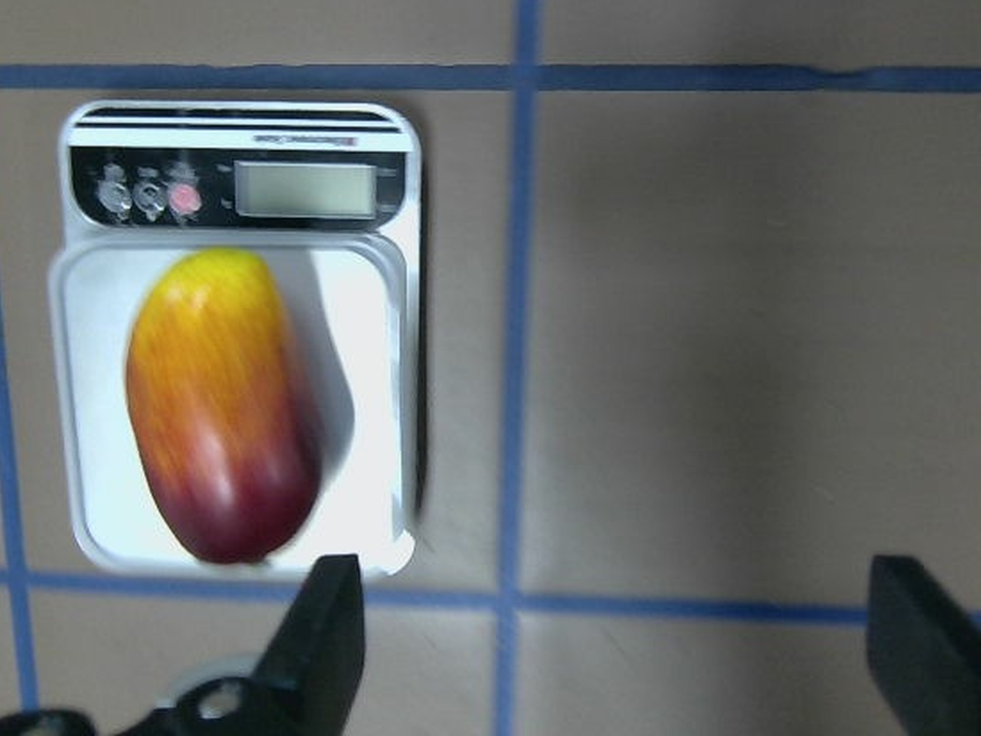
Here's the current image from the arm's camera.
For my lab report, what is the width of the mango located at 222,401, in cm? 6.6 cm
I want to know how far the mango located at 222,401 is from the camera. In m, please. 0.311 m
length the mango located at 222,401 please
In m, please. 0.120 m
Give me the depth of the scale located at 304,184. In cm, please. 35.0 cm
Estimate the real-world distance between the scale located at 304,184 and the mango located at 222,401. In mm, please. 97 mm
